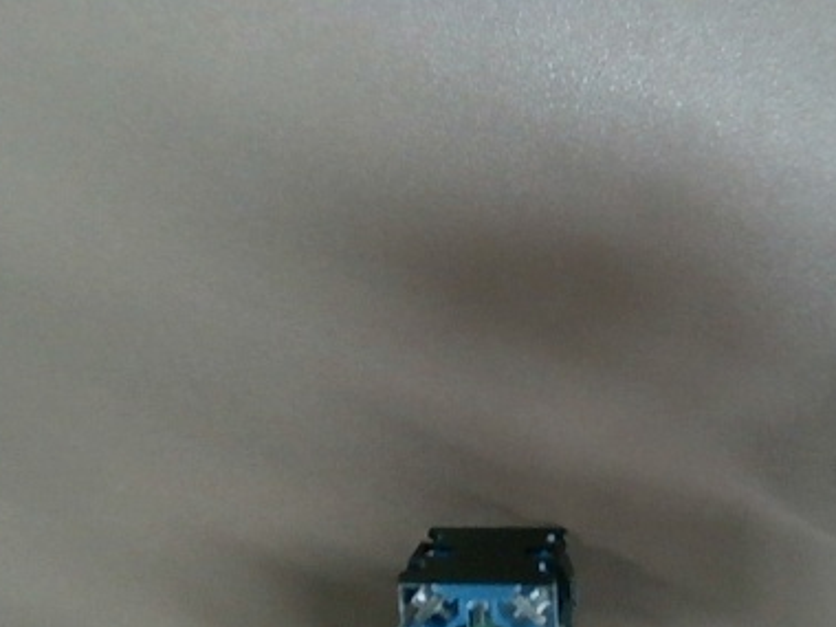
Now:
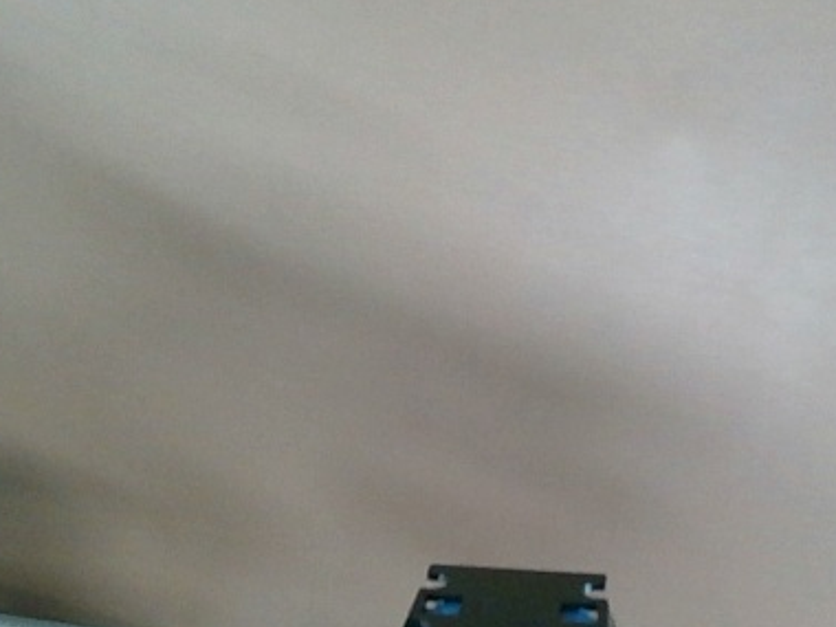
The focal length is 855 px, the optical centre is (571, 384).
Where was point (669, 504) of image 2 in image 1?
[39, 405]
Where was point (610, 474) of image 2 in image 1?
out of view
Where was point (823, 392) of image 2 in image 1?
[332, 137]
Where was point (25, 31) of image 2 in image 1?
out of view
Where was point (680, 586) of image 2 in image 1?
[94, 575]
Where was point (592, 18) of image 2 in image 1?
out of view
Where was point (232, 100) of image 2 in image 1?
out of view
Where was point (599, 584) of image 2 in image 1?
on the gripper
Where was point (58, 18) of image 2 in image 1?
out of view
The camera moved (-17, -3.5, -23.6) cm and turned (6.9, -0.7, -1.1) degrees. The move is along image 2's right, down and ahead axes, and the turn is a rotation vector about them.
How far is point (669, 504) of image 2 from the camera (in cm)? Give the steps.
Match in image 1: (39, 405)
Lens distortion: small
With the camera's turn undone = (39, 405) rotated by (-6.9, 0.7, 1.1) degrees = (47, 498)
Parallax in x = 47 − 669 = -622 px
Pixels from centre = 47 − 571 = -524 px
Depth = (focal length × move right − pixels from centre × move ahead) / parallax = (855 × (-17) − (-524) × (-23.6)) / (-622) = (-14535 − 12366.4) / (-622) = -26901.4 / (-622) = 43.2 cm
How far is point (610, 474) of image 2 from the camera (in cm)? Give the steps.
Match in image 1: out of view, so can't triangulate
Depth ≈ 43.0 cm
